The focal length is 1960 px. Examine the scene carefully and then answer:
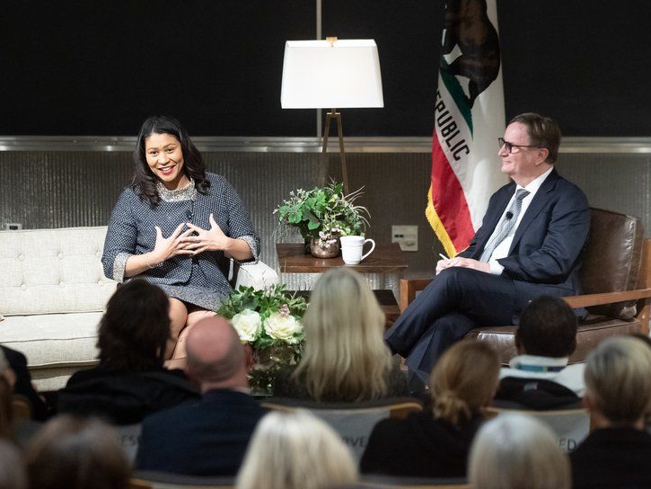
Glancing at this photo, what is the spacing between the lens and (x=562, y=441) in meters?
4.59

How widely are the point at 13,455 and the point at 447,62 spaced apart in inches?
288

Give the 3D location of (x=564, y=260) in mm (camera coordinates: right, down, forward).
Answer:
(940, 62, 7716)

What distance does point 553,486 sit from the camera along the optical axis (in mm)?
2912

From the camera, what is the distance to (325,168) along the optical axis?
32.4 feet

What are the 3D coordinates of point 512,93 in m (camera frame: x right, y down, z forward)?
(1.02, -0.83, 10.75)

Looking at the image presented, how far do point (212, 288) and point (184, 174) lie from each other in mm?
558

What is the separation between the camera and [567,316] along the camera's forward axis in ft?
17.0

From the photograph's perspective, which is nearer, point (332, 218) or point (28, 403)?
point (28, 403)

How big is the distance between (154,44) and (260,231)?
1.20m

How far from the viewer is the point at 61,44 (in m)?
10.5

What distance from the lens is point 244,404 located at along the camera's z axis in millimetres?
4168

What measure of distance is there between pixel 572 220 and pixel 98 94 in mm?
3566

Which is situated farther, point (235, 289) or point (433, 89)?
point (433, 89)

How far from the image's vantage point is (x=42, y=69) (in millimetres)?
10497

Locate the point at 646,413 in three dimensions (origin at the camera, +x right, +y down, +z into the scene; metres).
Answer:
(0.65, 0.34, 3.96)

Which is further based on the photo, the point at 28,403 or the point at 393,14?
the point at 393,14

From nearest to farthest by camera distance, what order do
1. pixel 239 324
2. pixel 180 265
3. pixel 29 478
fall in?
pixel 29 478 → pixel 239 324 → pixel 180 265

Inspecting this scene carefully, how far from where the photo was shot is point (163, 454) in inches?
157

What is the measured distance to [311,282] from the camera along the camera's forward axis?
1102 cm

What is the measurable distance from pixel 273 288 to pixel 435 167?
2973 mm

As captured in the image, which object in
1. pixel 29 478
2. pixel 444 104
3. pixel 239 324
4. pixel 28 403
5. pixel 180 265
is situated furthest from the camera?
pixel 444 104

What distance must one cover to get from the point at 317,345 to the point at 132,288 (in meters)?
0.60
